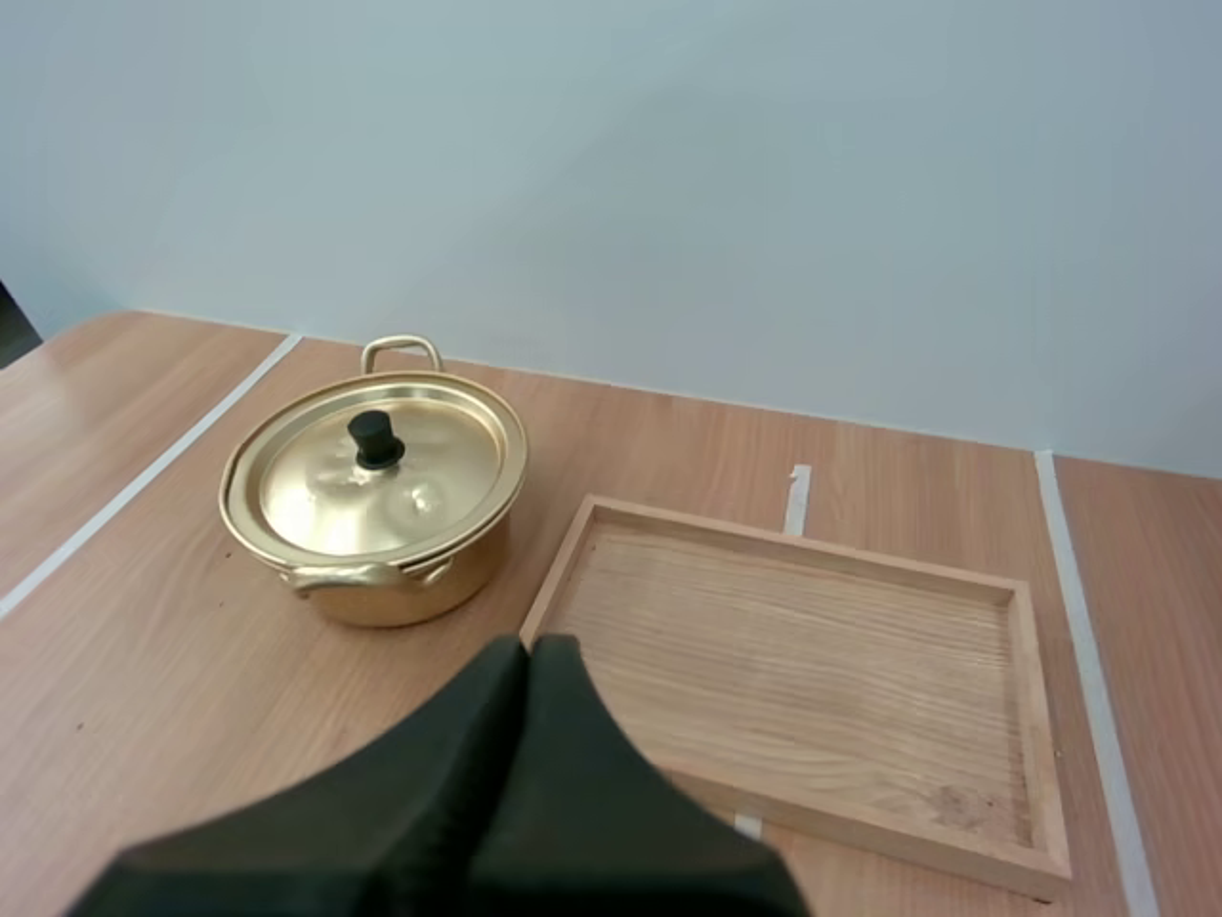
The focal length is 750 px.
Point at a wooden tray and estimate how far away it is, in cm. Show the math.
Position in the image: (833, 692)
Endpoints: (536, 602), (1051, 746)
Apparent span = √((1051 - 536)² + (746 - 602)²) = 535 px
Physical span ≈ 26.0 cm
Depth = focal length × physical span / apparent span = 750 × 26.0 / 535 = 36.4 cm
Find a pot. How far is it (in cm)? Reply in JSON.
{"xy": [375, 488], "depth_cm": 40.4}
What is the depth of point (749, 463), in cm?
52.6
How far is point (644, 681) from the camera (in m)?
0.389
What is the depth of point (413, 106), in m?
0.491
